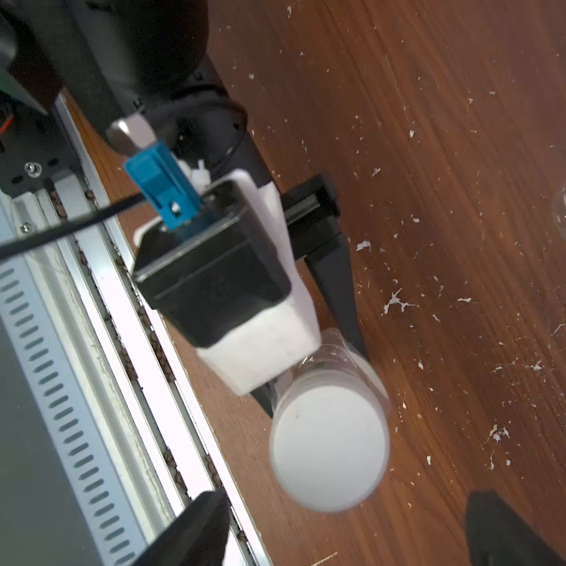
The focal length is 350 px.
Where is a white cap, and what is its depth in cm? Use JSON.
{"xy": [331, 425], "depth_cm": 10.9}
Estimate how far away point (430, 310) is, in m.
0.334
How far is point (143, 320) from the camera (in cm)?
31.7
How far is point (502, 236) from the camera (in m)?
0.344
